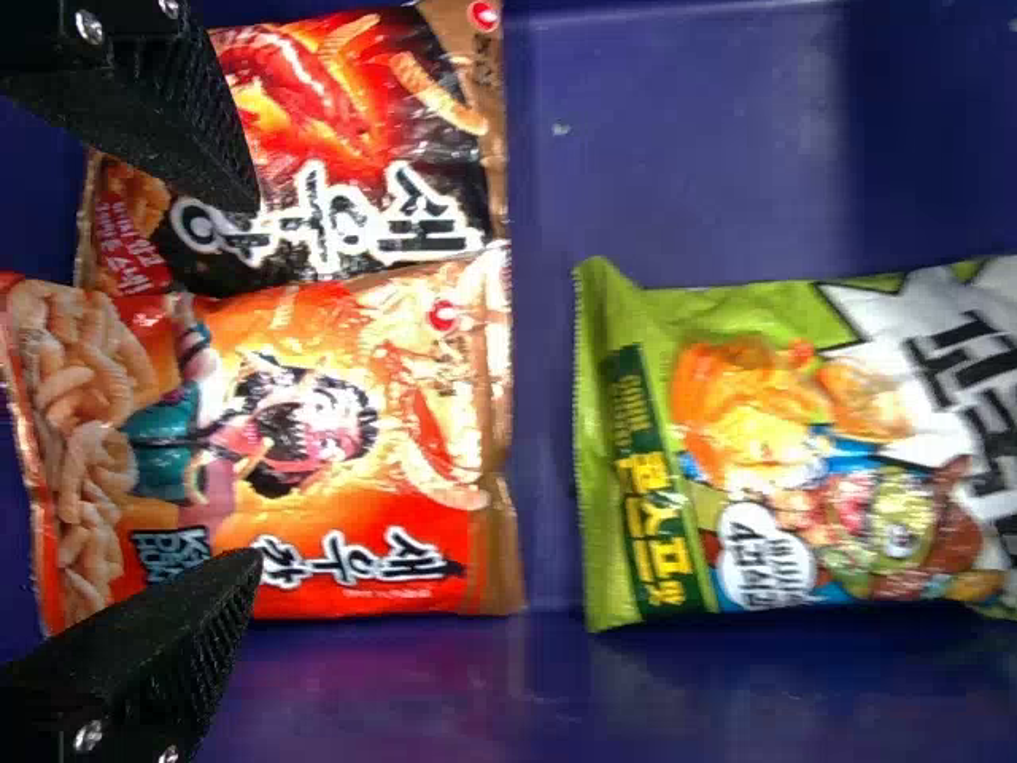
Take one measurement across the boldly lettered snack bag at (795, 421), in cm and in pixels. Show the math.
Real size ≈ 14.3 cm
Edges: (795, 282), (797, 605)
Size in pixels = √((797 − 795)² + (605 − 282)²) = 323 px
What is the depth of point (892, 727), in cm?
19.4
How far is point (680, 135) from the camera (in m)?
0.309
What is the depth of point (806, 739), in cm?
18.9
